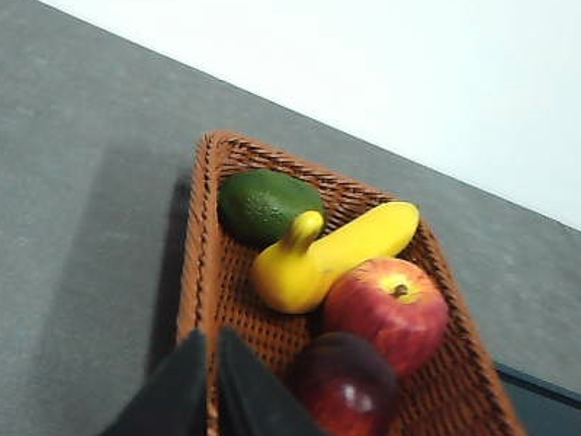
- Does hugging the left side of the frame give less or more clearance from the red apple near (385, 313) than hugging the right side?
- More
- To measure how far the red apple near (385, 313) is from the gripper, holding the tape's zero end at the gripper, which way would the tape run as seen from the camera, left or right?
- Right
